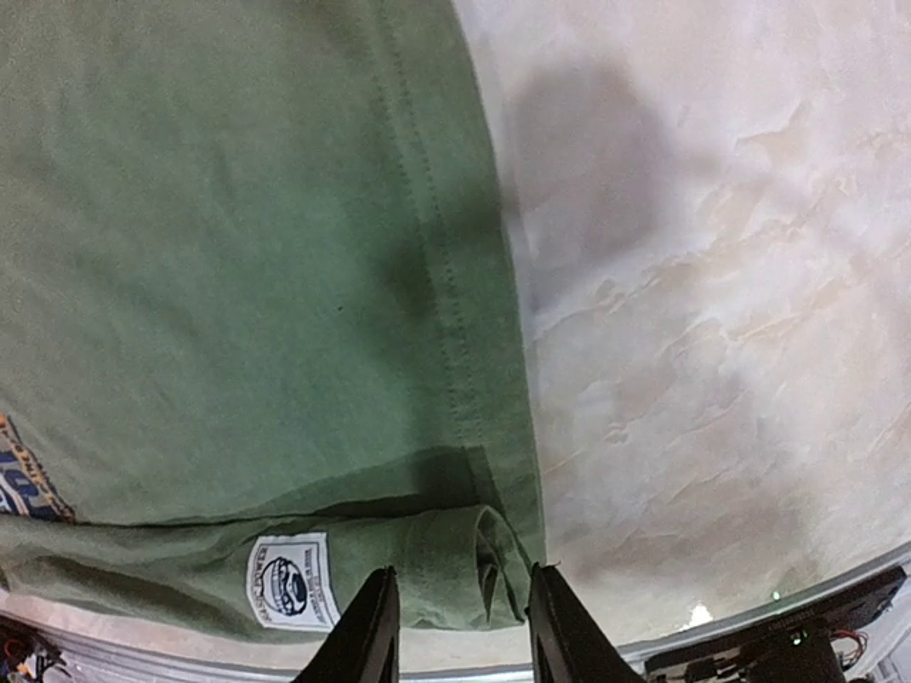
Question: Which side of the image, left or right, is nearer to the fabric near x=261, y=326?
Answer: left

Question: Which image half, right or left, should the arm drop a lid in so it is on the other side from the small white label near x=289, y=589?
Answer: right

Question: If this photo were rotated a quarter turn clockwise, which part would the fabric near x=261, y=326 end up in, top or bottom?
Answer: top

